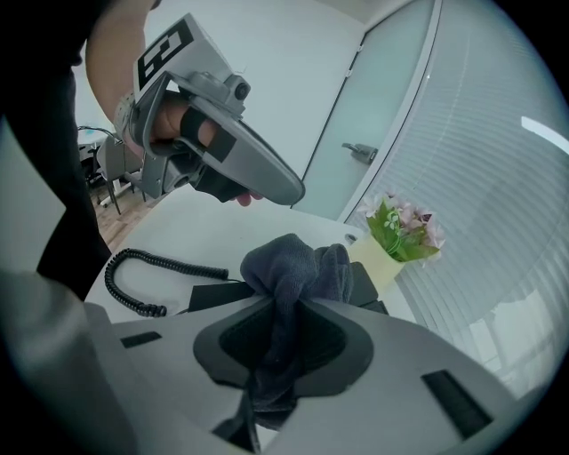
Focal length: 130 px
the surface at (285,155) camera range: 120.5 cm
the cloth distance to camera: 10.6 cm
